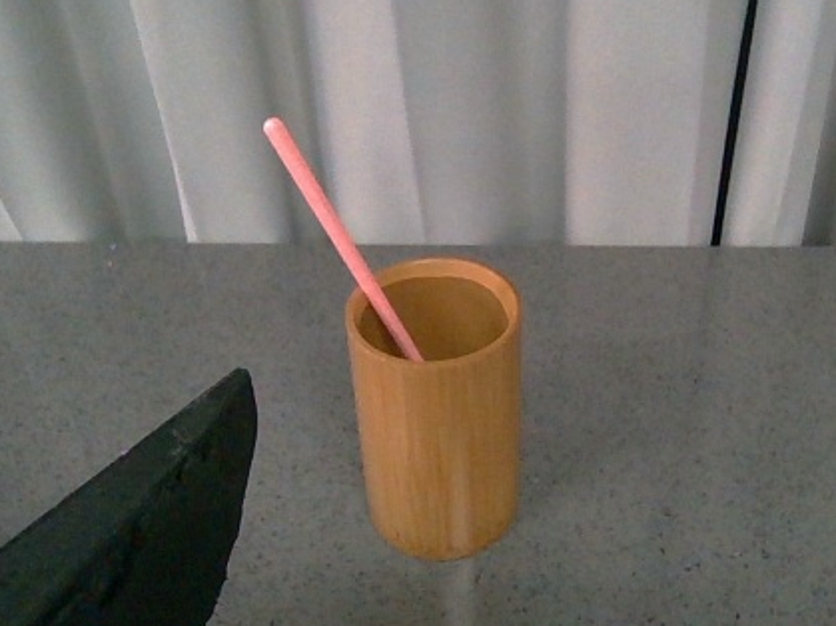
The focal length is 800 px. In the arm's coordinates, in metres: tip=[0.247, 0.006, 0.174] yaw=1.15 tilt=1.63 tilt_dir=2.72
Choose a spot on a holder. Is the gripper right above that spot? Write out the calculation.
Holder: pixel (437, 405)
Going straight down, the gripper lands: below the picture
Offset right in the picture: about -0.039 m
Offset up in the picture: about 0.183 m
Picture right, in the arm's axes = (cos(yaw), sin(yaw)) = (cos(1.15), sin(1.15)) = (0.408, 0.913)
Picture up, in the arm's axes = (-sin(yaw), cos(yaw)) = (-0.913, 0.408)
Move = offset right * picture right + offset up * picture up = -0.039 * (0.408, 0.913) + 0.183 * (-0.913, 0.408) = (-0.183, 0.039) m
Target = tip + move = (0.247, 0.006) + (-0.183, 0.039) = (0.064, 0.045) m
Length of the move = sqrt((-0.183)^2 + 0.039^2) = 0.187 m
Lined up (within 0.02 m)? 0.187 >= 0.02, so no
